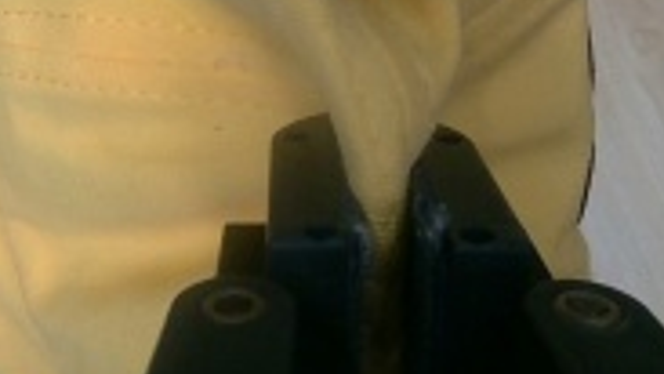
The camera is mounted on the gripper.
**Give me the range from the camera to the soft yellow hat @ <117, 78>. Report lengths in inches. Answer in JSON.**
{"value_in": 4.3}

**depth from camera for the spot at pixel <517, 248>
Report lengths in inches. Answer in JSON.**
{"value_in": 3.1}

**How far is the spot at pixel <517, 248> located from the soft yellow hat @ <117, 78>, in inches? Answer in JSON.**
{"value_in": 2.4}

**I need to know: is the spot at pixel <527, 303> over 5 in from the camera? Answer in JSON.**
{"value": false}

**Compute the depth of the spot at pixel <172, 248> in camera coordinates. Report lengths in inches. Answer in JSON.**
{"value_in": 4.5}

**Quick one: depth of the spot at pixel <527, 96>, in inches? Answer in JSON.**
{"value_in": 5.0}

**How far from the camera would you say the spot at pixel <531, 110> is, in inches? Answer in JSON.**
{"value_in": 5.1}

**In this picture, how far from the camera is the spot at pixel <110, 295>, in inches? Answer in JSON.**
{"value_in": 4.7}

